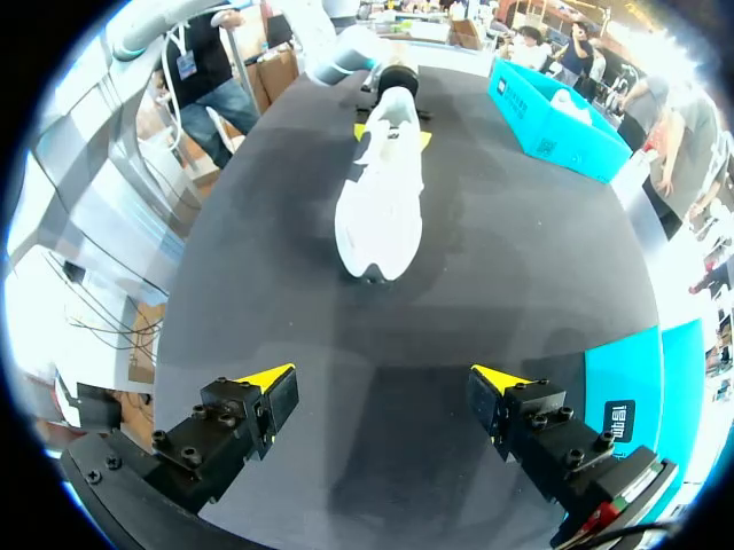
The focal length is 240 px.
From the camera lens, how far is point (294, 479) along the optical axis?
19.5 cm

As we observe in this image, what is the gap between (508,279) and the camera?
29.4cm

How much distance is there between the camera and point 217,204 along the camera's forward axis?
0.35m

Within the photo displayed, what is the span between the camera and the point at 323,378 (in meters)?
0.25

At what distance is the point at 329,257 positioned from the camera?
0.30m

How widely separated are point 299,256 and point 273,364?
144 mm

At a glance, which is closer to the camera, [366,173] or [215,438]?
[215,438]

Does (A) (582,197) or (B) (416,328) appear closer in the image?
(B) (416,328)

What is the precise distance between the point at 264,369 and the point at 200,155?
90.68 inches

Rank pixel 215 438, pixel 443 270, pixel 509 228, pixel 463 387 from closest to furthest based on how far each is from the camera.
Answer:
pixel 215 438 < pixel 463 387 < pixel 443 270 < pixel 509 228

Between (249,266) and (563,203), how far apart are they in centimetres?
55.7

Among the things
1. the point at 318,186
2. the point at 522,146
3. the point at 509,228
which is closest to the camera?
the point at 509,228

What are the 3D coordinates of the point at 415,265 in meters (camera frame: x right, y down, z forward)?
(0.040, -0.021, 0.300)

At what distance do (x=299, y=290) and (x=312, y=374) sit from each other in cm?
10.3

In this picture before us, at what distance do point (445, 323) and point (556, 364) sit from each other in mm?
171

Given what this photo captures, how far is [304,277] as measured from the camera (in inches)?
11.52

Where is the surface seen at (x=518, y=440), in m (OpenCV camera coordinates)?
(0.045, 0.053, 0.058)

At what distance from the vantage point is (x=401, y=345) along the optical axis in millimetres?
262

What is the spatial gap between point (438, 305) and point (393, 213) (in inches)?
4.65

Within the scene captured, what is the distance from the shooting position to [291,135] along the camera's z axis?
420 mm

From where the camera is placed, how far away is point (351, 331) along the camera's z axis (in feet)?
0.88

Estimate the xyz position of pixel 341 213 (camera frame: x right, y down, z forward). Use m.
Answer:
(-0.049, -0.078, 0.267)

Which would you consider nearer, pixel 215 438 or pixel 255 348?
pixel 215 438
